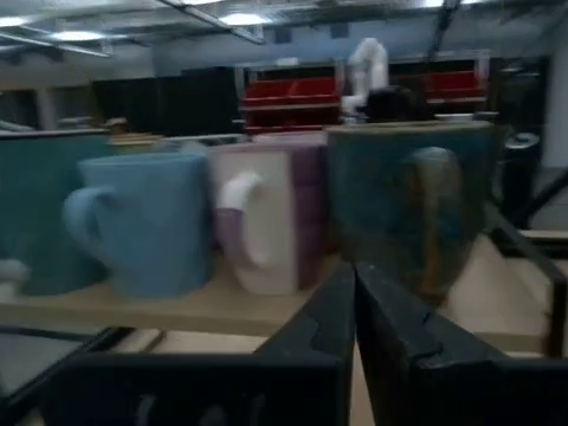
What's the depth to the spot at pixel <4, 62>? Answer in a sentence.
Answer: In this image, the depth of the spot at pixel <4, 62> is roughly 15.2 feet.
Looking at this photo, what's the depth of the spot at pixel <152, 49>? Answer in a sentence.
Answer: The camera sees the spot at pixel <152, 49> at a depth of 15.5 feet.
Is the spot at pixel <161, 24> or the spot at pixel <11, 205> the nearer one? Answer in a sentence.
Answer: For the spot at pixel <161, 24> versus the spot at pixel <11, 205>, closer to the camera is the spot at pixel <11, 205>.
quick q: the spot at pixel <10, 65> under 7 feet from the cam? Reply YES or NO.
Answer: NO
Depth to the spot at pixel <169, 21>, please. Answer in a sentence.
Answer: The distance from the camera to the spot at pixel <169, 21> is 14.5 feet.
